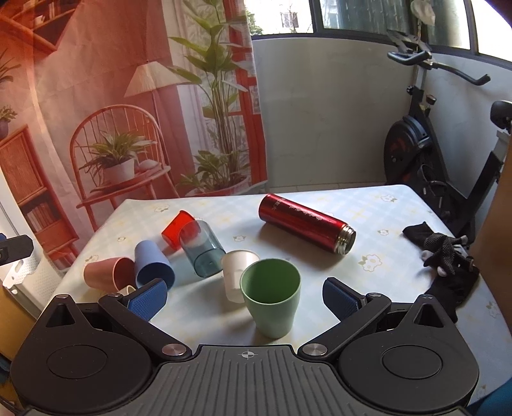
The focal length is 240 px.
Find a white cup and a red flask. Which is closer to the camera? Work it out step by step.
White cup: at (235, 262), depth ≈ 35.9 cm
Red flask: at (319, 228), depth ≈ 40.9 cm
Compare the depths: 35.9 < 40.9
Closer: white cup
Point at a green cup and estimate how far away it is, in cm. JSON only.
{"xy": [271, 282], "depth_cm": 30.3}
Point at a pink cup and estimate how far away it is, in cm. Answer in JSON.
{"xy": [111, 275], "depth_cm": 35.4}
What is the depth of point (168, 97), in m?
0.843
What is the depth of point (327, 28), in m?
1.027
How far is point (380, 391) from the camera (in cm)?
3.7
